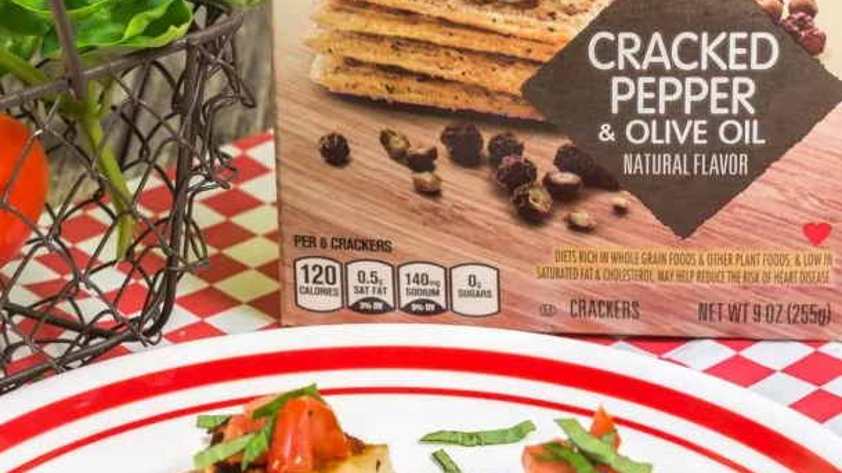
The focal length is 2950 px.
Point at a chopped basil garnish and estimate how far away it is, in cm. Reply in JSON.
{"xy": [481, 436], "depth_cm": 61.5}
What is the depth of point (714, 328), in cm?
67.7
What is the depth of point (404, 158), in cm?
66.4
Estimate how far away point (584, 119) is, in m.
0.657
